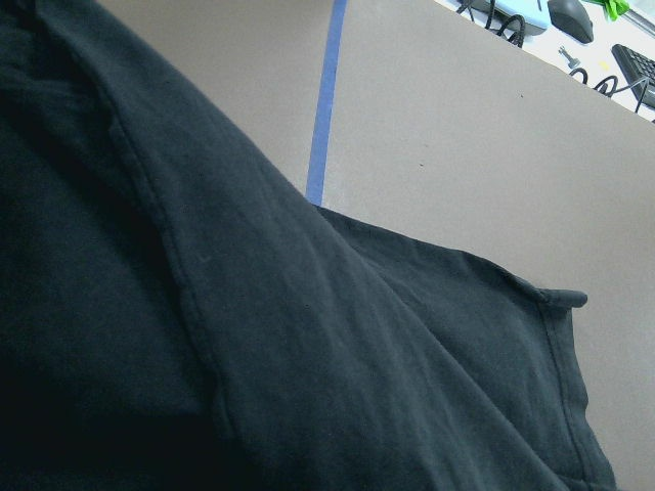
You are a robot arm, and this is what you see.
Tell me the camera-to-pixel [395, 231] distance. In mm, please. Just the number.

281

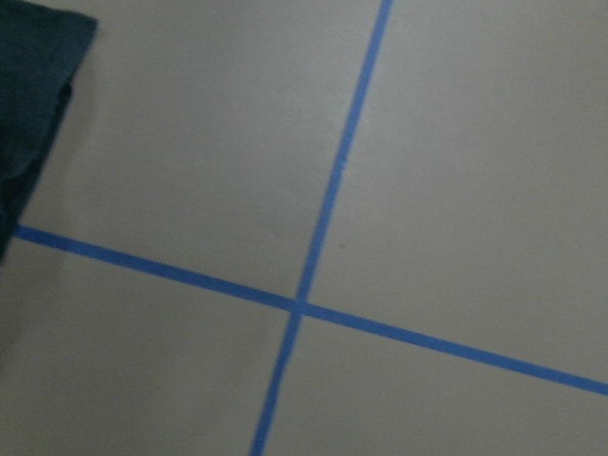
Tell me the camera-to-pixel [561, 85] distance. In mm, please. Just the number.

453

